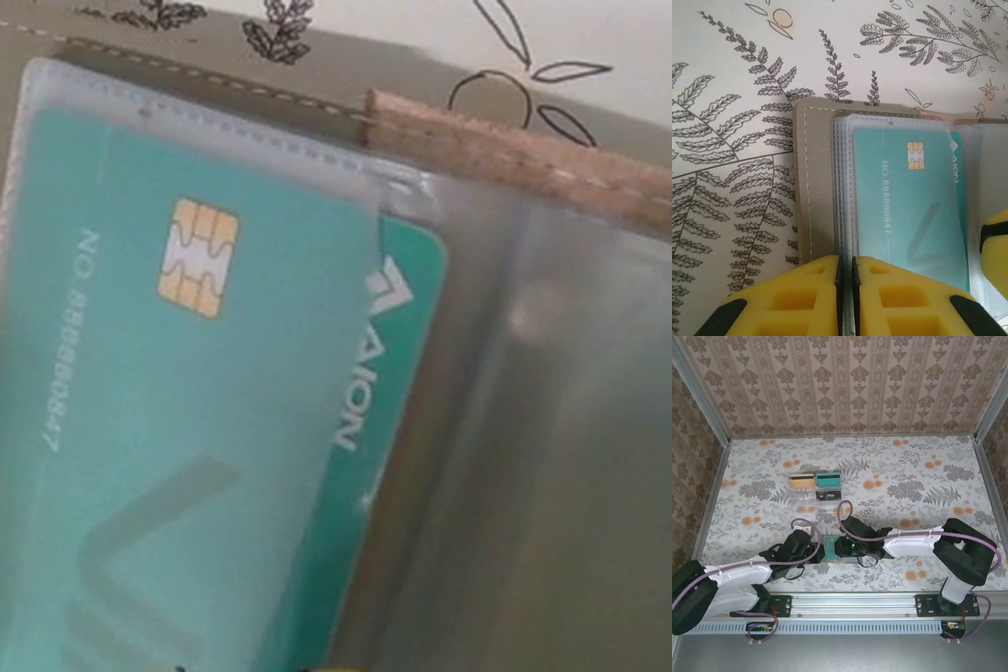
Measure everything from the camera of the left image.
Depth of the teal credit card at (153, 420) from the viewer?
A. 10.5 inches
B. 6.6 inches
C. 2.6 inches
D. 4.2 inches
D

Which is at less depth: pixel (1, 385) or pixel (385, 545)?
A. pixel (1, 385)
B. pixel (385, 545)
B

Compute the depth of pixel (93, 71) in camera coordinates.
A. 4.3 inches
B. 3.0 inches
A

